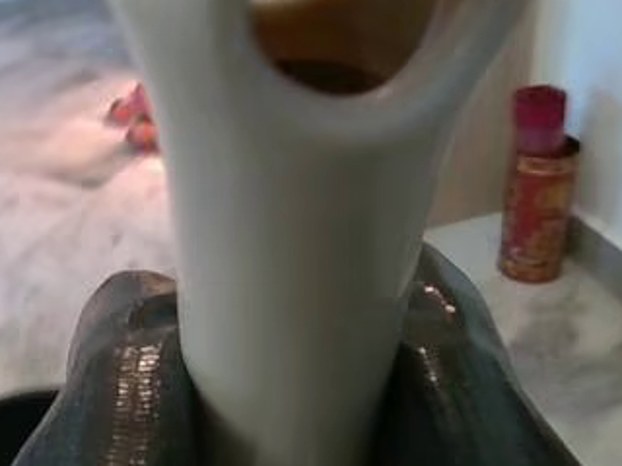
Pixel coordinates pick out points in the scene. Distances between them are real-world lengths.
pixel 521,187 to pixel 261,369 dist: 125.8 cm.
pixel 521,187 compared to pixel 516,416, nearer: Pixel 516,416.
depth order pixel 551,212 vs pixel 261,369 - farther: Pixel 551,212.
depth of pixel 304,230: 6.0 cm.
